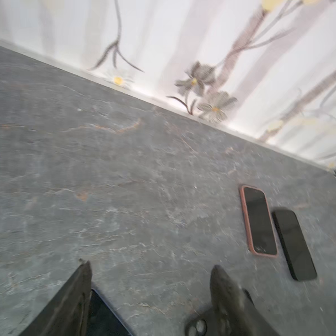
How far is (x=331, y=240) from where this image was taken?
568 millimetres

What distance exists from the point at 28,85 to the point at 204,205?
444 mm

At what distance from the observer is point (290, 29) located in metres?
0.410

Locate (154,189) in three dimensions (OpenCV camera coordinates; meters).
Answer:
(-0.029, 0.041, 0.388)

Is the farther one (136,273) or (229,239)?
(229,239)

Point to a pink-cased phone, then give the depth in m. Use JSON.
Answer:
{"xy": [258, 221], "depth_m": 0.463}

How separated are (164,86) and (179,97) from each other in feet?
0.179

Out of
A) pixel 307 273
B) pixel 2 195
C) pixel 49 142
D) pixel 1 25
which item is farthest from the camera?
pixel 307 273

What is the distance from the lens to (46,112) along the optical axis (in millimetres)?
356

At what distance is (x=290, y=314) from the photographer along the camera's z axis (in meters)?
0.405

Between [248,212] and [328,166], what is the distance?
55.8 centimetres

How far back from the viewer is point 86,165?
13.61 inches

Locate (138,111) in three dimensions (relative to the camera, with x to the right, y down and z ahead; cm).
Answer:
(-7.4, -13.4, 46.5)

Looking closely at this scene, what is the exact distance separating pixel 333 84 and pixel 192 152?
39.4 cm

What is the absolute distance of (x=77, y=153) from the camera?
347 mm

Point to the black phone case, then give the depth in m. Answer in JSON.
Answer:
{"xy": [203, 318], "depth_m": 0.324}

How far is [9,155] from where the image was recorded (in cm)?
29.4

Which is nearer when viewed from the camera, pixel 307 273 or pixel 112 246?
pixel 112 246

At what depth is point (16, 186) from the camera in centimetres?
28.0
